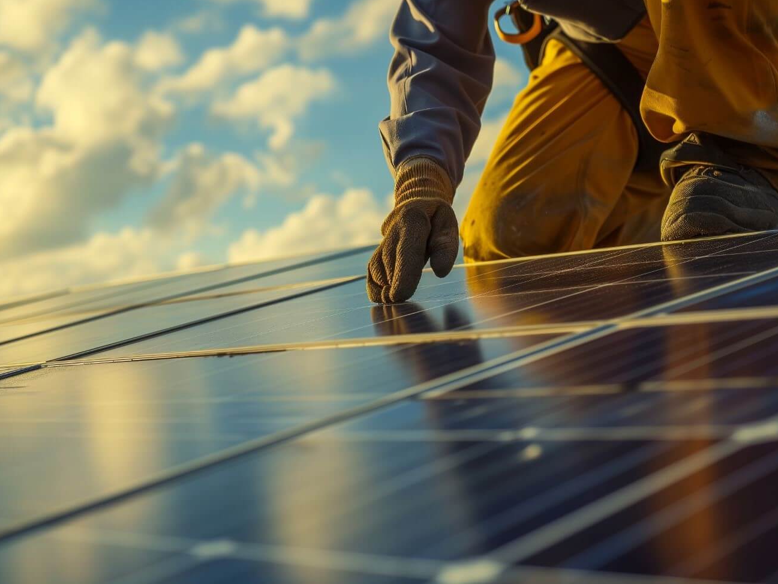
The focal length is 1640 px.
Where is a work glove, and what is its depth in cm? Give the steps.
Position in the image: (414, 233)
Endpoints: (391, 302), (436, 164)
Span in pixels = √((436 − 391)² + (302 − 164)²) = 145 px
True span ≈ 20.4 cm
Depth = focal length × true span / span in pixels = 1640 × 20.4 / 145 = 230.7 cm
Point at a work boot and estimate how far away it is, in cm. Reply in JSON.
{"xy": [716, 191], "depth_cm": 231.2}
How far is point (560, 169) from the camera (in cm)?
296.2
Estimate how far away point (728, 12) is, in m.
2.371
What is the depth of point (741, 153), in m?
2.428
